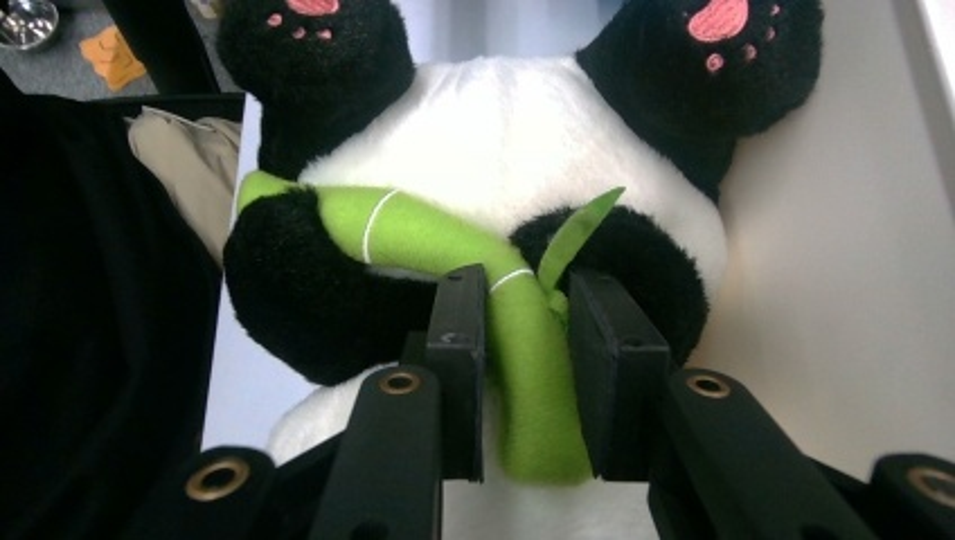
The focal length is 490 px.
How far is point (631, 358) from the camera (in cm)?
7.0
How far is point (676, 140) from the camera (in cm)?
13.6
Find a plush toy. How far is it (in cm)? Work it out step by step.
Position in the image: (534, 167)
Edges: (228, 241), (724, 241)
Size in pixels = 724 - 228 = 496 px
Real size ≈ 14.1 cm
Distance from the camera = focal length × real size / size in pixels = 490 × 14.1 / 496 = 13.9 cm
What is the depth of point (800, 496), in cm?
4.9
